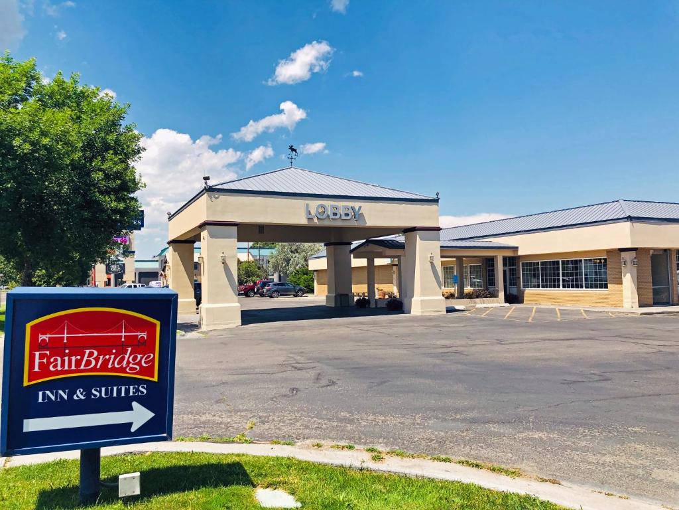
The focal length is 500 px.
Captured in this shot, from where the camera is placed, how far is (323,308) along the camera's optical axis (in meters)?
32.3

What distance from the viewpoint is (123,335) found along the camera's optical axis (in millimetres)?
4500

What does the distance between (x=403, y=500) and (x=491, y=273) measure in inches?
1303

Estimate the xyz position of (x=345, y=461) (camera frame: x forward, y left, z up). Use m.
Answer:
(5.40, -0.07, -2.22)

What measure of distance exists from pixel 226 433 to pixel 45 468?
2049 millimetres

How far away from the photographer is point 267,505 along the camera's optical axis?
4.31m

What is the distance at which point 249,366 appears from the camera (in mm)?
11352

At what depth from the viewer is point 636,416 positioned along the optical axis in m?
7.06

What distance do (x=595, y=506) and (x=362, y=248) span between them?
28.7 metres

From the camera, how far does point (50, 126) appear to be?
17.9 meters

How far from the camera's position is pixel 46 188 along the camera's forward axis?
18.3 metres

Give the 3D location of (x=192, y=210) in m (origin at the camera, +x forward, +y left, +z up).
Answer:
(25.16, 7.38, 2.25)

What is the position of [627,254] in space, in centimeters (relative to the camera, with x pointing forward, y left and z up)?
(2741, -1578, 5)

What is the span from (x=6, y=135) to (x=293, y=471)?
16681 millimetres

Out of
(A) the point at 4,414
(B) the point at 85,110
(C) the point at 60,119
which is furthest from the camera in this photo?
(B) the point at 85,110

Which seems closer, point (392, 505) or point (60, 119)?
point (392, 505)

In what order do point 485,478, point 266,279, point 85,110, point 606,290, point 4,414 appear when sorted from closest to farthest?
point 4,414, point 485,478, point 85,110, point 606,290, point 266,279

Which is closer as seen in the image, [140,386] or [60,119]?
[140,386]

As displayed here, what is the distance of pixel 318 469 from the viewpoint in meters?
5.13

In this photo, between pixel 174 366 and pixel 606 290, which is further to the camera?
pixel 606 290

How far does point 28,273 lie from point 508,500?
23608mm

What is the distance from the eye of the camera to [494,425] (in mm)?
6707

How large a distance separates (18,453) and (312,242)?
30.6m
